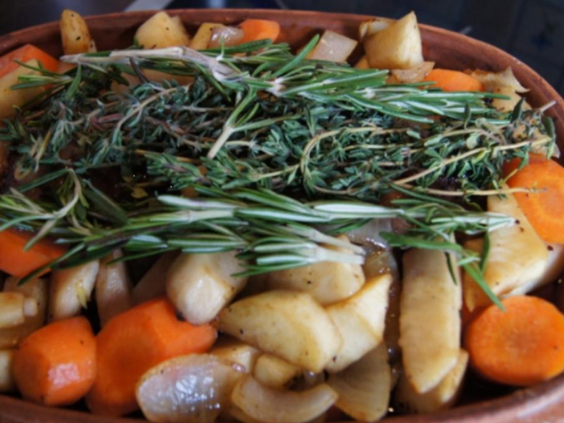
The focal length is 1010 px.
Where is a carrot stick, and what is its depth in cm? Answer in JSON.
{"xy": [140, 352], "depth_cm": 35.5}
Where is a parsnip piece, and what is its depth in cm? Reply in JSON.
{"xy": [429, 316], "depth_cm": 35.0}
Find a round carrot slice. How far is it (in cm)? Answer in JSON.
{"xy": [520, 341], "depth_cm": 35.2}
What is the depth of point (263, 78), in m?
0.376
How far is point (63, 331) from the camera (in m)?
0.359
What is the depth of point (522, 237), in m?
0.361
